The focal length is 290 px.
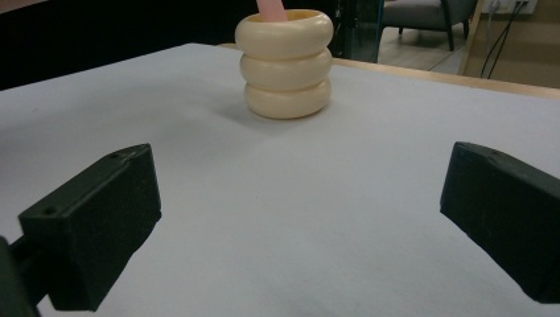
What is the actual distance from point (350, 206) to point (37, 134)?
36.3cm

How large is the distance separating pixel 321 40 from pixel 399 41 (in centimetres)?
361.1

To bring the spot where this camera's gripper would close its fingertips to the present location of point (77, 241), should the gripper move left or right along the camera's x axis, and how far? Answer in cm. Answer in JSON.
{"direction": "left", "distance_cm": 4.9}

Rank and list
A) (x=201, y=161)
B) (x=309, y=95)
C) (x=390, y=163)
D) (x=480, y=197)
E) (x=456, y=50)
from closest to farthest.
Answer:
(x=480, y=197) < (x=390, y=163) < (x=201, y=161) < (x=309, y=95) < (x=456, y=50)

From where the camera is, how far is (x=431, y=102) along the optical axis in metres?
0.331

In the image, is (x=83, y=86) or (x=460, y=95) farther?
(x=83, y=86)

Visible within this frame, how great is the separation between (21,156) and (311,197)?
11.77 inches

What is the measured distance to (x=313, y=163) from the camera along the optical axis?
24.7cm

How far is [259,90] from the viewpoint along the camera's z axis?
30.8 centimetres

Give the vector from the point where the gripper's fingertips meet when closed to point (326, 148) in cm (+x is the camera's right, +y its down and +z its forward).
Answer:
(3.5, -1.6, 15.1)

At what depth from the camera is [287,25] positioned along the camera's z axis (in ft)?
0.869

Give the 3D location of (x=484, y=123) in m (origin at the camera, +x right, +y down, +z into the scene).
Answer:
(0.202, -0.034, 0.281)

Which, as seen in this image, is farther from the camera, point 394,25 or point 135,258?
point 394,25

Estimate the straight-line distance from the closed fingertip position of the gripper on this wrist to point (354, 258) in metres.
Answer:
0.081

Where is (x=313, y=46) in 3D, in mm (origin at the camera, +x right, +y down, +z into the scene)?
(33, -108, 277)

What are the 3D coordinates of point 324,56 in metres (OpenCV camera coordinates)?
(0.046, -0.105, 0.295)

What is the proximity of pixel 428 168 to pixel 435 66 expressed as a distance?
2738 millimetres

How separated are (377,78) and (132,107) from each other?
13.29 inches

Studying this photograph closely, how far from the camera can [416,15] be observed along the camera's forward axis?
2888 millimetres

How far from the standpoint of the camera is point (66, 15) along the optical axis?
0.667 m

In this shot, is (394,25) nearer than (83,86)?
No

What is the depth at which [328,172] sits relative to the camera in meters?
0.235

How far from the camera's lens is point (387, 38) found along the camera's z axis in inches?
139.47

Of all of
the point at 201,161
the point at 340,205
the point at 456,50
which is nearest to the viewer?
the point at 340,205

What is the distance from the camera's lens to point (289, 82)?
290 mm

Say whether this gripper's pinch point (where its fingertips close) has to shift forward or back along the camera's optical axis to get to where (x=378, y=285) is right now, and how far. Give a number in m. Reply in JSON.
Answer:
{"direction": "forward", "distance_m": 0.038}

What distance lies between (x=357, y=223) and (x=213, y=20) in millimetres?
990
